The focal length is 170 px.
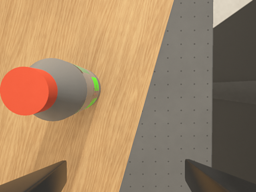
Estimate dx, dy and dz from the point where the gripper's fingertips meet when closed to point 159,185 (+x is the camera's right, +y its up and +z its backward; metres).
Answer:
(0.044, -0.065, -0.100)

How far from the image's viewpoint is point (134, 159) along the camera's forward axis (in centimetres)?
22.9

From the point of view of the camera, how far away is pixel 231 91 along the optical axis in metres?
0.70

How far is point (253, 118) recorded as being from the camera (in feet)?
2.04

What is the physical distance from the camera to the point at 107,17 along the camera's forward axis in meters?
0.22

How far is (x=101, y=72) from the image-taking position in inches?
8.74

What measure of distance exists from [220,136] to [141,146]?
30.44 inches

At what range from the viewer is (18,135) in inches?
8.99

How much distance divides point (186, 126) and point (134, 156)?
80mm

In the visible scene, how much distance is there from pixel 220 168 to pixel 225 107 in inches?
12.41

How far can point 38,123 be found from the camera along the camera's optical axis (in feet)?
0.74

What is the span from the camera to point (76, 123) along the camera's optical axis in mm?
226

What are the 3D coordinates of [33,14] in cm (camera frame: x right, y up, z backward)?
(-12.1, 10.5, -21.9)

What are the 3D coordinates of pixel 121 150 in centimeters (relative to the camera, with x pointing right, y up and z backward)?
(-0.9, -7.3, -22.8)

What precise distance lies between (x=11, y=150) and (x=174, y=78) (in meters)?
0.24

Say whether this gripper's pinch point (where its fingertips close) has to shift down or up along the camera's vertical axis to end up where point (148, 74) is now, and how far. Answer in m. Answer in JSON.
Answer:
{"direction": "up", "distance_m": 0.085}

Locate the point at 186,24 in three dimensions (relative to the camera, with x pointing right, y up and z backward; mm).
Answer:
(75, 92, -218)

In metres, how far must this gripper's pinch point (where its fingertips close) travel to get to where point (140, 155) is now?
0.10

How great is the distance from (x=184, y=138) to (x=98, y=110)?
0.394 ft

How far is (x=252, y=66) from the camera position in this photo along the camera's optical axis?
618 mm

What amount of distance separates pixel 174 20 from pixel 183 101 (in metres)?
0.10
